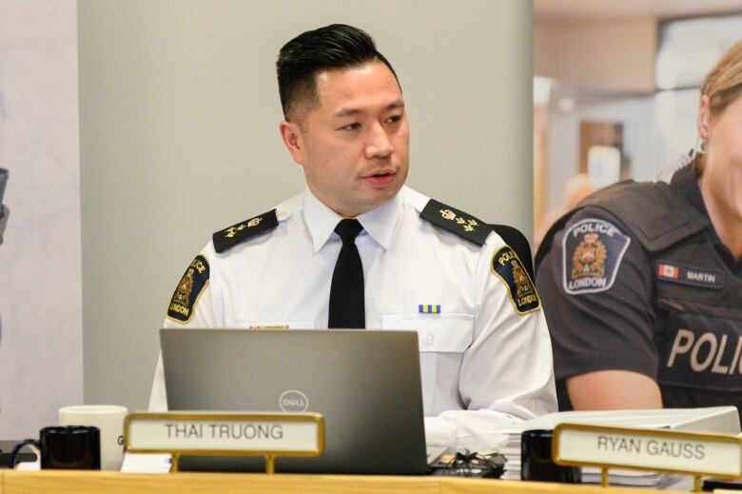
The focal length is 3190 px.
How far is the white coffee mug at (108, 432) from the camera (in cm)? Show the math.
Edges: (58, 413), (127, 413)
True size ≈ 10.2 cm
Apparent size = 127 - 58 = 69 px
Distance from the camera = focal length * true size / apparent size = 3190 * 10.2 / 69 = 471.6 cm
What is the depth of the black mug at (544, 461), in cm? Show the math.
Edges: (520, 472), (581, 472)
True size ≈ 8.2 cm
Apparent size = 581 - 520 = 61 px
Distance from the camera = focal length * true size / apparent size = 3190 * 8.2 / 61 = 428.8 cm
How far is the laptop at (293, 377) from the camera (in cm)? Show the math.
Edges: (167, 402), (423, 402)
True size ≈ 35.4 cm
Apparent size = 423 - 167 = 256 px
Distance from the camera = focal length * true size / apparent size = 3190 * 35.4 / 256 = 441.1 cm
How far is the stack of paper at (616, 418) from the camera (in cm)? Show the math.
Edges: (507, 435), (741, 429)
True size ≈ 32.9 cm
Apparent size = sqrt((741 - 507)^2 + (435 - 429)^2) = 234 px
Distance from the camera = focal length * true size / apparent size = 3190 * 32.9 / 234 = 448.5 cm
